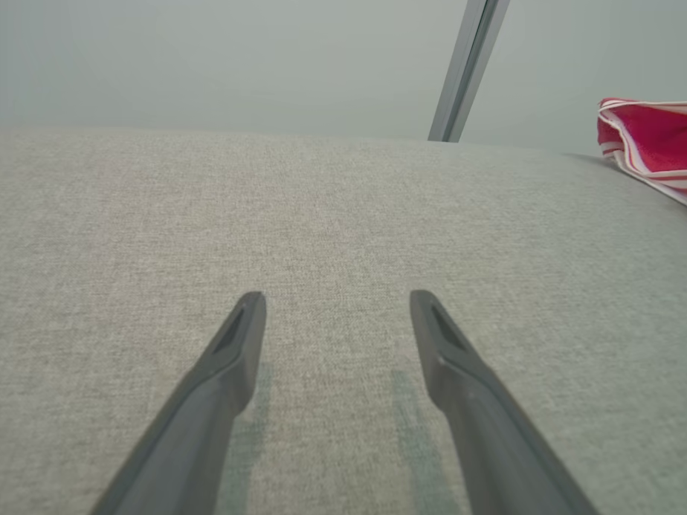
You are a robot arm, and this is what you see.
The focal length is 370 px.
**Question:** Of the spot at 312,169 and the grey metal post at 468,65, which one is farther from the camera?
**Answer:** The grey metal post at 468,65, it's more distant.

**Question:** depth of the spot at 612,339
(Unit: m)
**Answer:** The spot at 612,339 sits about 0.152 meters away.

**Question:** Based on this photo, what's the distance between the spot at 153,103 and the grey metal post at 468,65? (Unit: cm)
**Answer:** Estimated: 47.5 centimeters.

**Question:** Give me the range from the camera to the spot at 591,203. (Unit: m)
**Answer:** 0.248 meters, roughly.

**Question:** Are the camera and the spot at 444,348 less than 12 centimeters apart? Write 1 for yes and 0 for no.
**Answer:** 1

